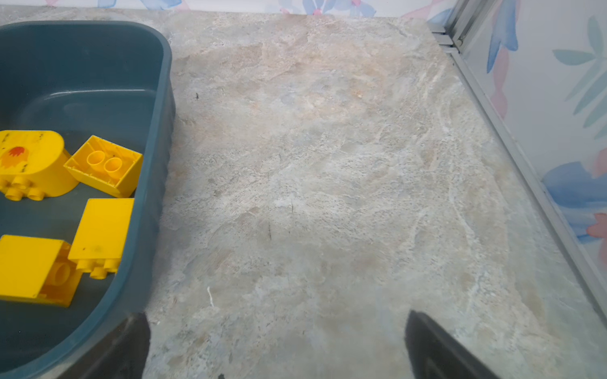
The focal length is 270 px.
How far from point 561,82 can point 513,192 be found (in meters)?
0.144

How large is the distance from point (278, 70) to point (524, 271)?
28.3 cm

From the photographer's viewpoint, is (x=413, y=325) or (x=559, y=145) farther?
(x=559, y=145)

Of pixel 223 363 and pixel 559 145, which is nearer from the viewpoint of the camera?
pixel 223 363

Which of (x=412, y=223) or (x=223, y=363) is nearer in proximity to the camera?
(x=223, y=363)

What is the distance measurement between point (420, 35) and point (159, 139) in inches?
14.61

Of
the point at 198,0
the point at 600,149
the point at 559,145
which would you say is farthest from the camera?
the point at 198,0

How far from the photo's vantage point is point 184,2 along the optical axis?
364mm

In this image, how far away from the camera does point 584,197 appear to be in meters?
0.295

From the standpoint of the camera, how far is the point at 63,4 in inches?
13.45

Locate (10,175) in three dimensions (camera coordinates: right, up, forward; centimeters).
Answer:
(-20.3, 0.9, 17.0)

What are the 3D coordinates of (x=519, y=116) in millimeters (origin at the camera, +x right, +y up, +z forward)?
(260, 84, 354)

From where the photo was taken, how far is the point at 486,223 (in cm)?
24.7

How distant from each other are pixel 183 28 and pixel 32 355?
338 millimetres

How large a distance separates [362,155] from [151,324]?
0.210 meters

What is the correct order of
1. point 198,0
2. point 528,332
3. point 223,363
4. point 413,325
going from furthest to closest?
point 198,0 → point 528,332 → point 223,363 → point 413,325

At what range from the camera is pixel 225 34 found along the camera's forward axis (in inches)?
13.00

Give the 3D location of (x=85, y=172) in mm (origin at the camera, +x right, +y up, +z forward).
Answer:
(-169, 12, 196)

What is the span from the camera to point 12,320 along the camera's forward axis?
0.523 feet

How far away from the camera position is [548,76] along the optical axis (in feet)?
1.056

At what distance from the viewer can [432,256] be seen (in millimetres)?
226

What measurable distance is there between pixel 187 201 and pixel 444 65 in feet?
1.117

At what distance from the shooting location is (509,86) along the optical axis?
1.196 ft
